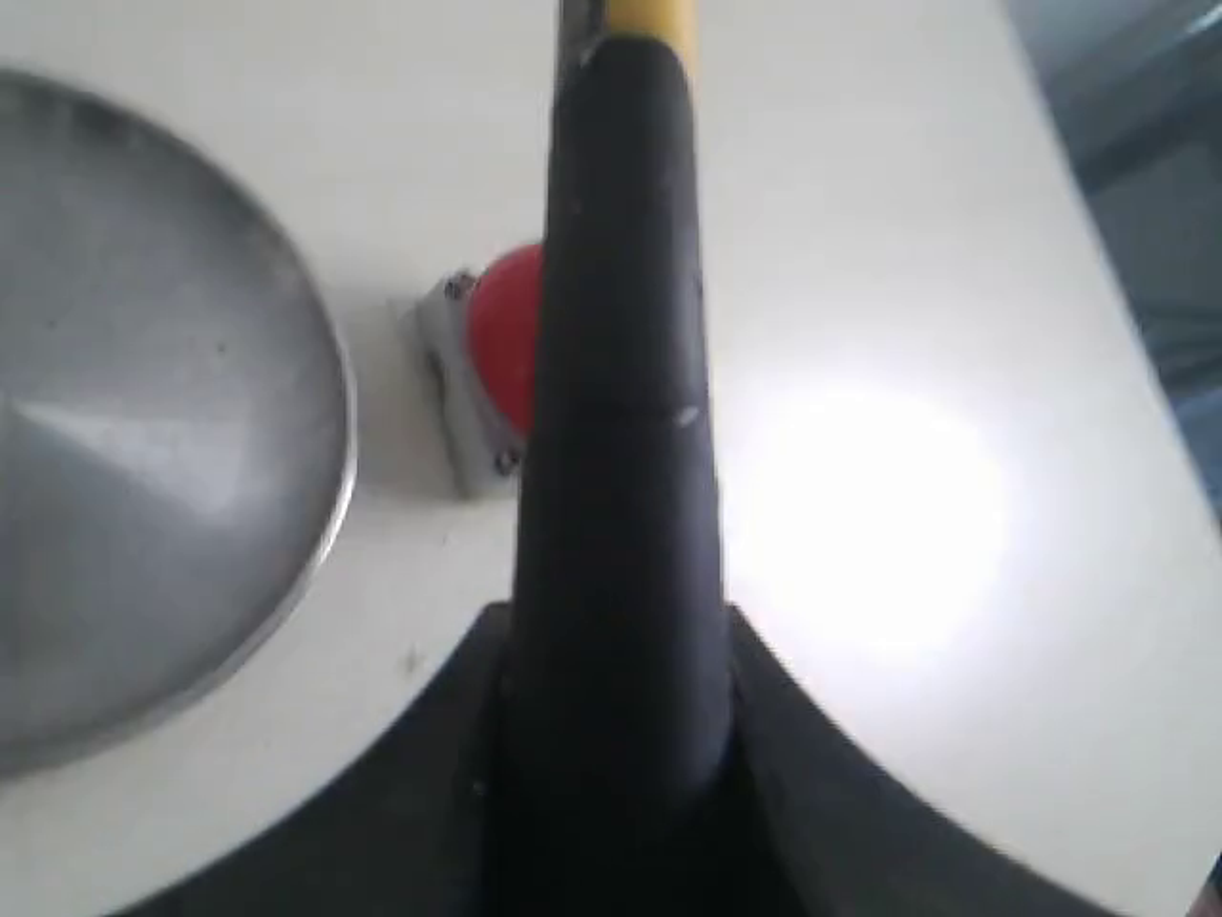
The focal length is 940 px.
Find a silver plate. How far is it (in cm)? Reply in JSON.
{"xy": [180, 453], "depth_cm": 30.3}
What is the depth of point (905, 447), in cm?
54.3
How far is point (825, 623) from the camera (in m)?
0.454
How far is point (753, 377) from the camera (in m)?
0.484
